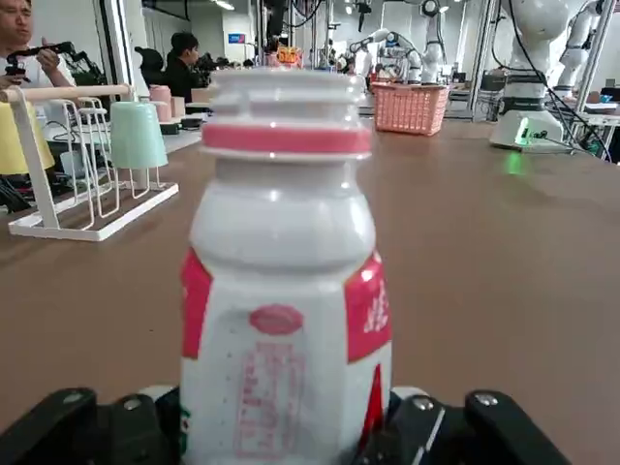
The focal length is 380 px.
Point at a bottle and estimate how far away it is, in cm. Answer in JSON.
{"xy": [287, 329], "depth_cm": 7.7}
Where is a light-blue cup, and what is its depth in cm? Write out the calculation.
Position in the image: (139, 149)
Opposite edges: (139, 103), (139, 168)
Span in pixels = 168 − 103 = 65 px
Actual span ≈ 8.5 cm
Distance from the camera = focal length × actual span / span in pixels = 380 × 8.5 / 65 = 49.7 cm
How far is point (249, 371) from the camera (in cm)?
8.0
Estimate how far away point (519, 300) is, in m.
0.368
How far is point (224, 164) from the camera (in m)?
0.080
